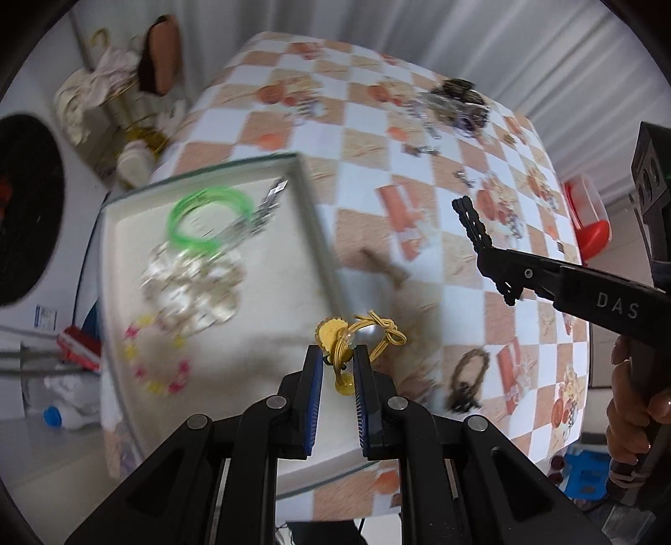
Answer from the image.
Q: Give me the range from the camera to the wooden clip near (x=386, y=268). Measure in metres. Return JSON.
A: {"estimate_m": 0.256}
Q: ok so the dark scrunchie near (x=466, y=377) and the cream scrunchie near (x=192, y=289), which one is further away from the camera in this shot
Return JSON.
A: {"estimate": "dark scrunchie"}
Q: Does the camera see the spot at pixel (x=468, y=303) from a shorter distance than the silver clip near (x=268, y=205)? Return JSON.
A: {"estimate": false}
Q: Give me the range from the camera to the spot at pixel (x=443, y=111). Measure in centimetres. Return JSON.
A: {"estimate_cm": 34.7}
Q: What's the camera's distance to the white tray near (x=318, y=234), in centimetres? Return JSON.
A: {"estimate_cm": 22.1}
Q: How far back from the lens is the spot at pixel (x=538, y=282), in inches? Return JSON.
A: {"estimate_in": 4.2}
